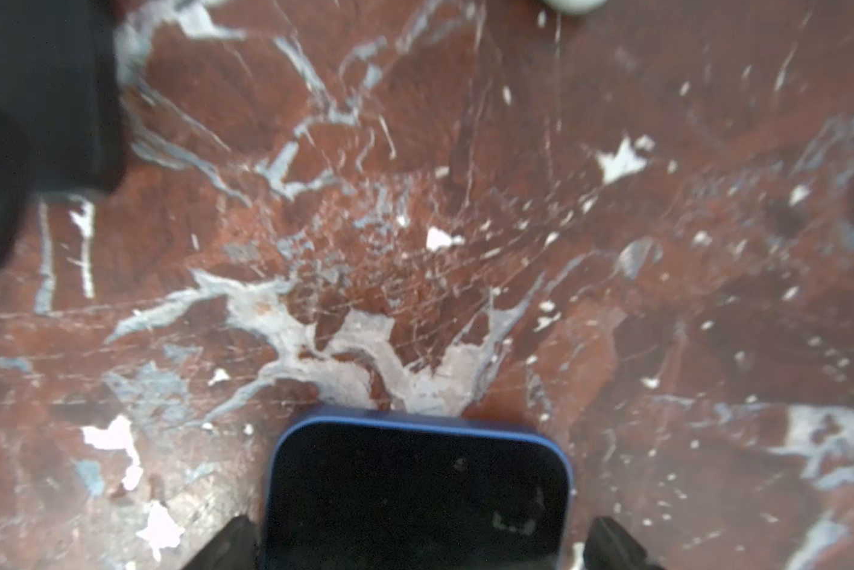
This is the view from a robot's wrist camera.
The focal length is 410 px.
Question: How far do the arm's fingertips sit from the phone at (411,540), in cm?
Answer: 0.3cm.

